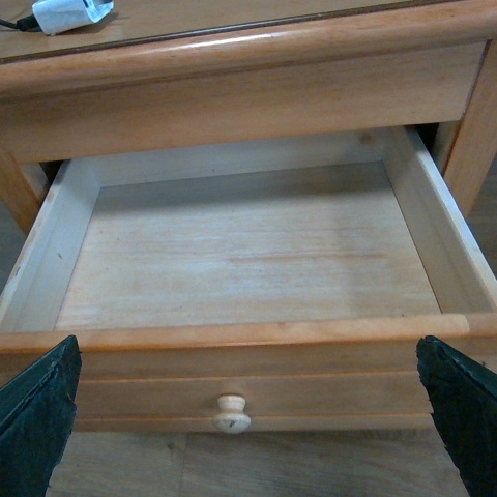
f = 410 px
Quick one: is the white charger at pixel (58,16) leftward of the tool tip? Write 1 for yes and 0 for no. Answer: 1
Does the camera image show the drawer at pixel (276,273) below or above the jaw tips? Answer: above
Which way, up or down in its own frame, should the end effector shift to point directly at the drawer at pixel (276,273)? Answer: down
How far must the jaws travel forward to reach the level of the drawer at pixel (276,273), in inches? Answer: 9.7 inches
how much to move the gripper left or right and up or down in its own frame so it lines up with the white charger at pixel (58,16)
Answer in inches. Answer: 4.6 inches to the left, 2.8 inches up
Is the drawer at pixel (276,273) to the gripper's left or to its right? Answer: right
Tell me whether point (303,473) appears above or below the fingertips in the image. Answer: below
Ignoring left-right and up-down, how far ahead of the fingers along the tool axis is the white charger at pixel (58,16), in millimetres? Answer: 266 millimetres
